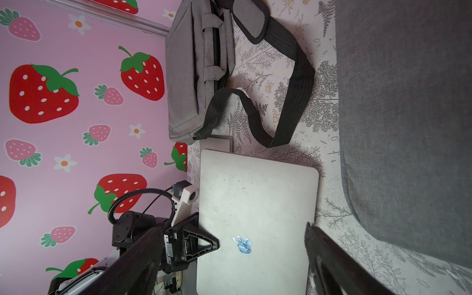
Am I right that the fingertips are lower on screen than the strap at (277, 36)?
Yes.
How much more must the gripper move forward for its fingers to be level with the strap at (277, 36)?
Something like 27.5 centimeters.
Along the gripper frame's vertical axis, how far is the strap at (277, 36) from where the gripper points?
The gripper should go 11.7 centimeters up.
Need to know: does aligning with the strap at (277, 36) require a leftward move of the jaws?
no
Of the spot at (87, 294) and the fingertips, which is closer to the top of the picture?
The fingertips are closer to the top edge than the spot at (87, 294).
